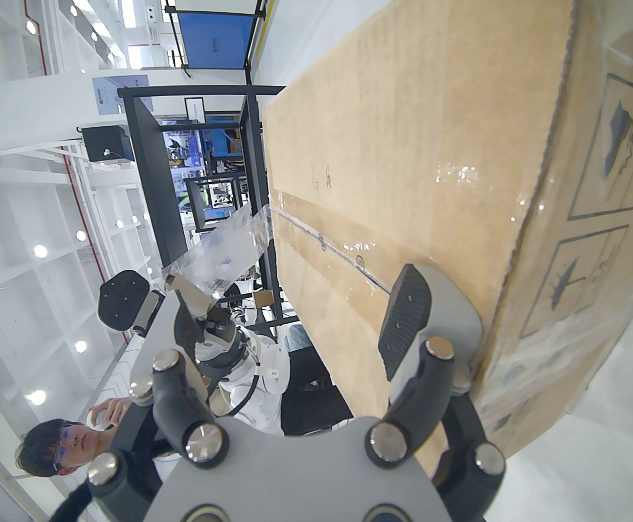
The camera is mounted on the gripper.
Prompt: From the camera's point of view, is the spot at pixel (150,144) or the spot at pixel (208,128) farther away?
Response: Looks like the spot at pixel (208,128).

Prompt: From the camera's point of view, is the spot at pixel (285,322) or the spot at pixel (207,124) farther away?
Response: Looks like the spot at pixel (207,124).

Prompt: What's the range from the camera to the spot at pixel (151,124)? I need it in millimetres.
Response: Close to 862 millimeters.

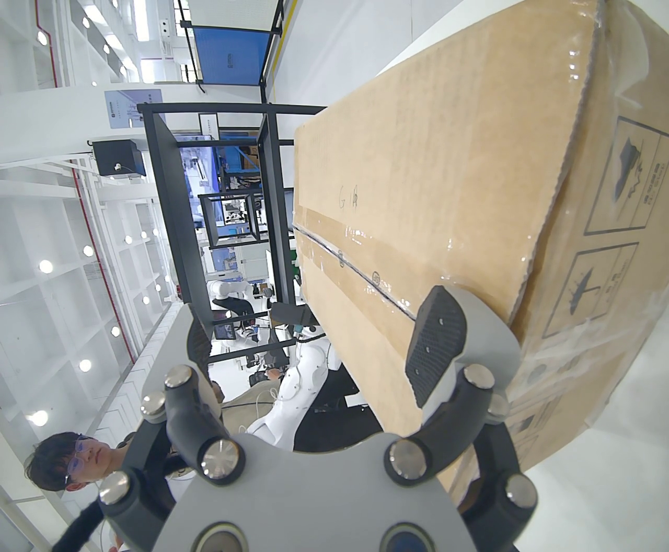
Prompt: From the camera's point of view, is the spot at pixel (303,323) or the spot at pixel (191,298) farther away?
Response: Looks like the spot at pixel (191,298).

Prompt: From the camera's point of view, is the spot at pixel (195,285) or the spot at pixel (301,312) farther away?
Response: Looks like the spot at pixel (195,285).

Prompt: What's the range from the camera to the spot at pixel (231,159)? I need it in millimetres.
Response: Close to 3854 millimeters.

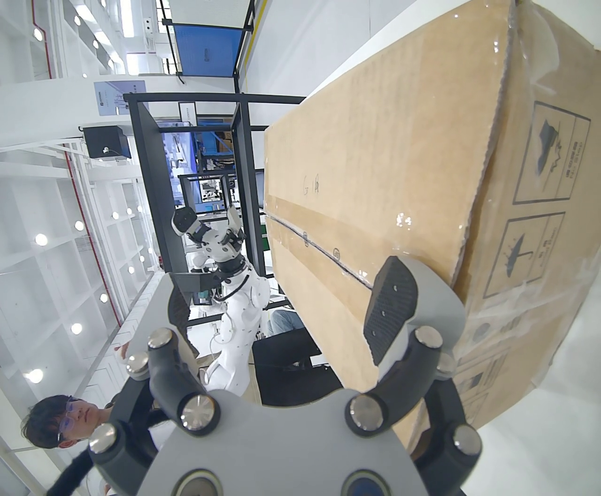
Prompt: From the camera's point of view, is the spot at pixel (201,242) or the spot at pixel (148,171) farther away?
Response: Looks like the spot at pixel (148,171).

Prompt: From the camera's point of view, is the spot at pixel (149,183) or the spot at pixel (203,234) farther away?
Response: Looks like the spot at pixel (149,183).

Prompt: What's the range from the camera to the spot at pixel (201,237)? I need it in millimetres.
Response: Close to 463 millimeters.

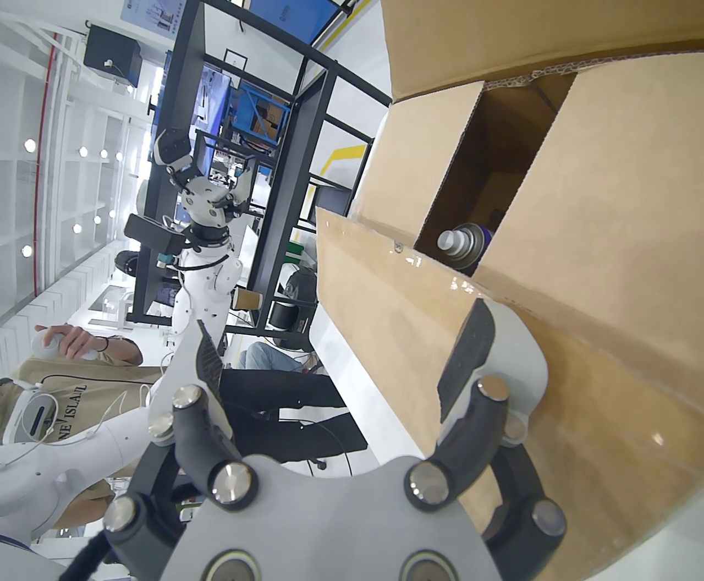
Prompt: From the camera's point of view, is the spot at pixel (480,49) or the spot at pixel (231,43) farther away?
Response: Looks like the spot at pixel (231,43).

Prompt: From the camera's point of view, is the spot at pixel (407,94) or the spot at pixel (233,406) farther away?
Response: Looks like the spot at pixel (233,406).

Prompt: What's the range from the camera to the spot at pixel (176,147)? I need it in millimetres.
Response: Close to 361 millimeters.

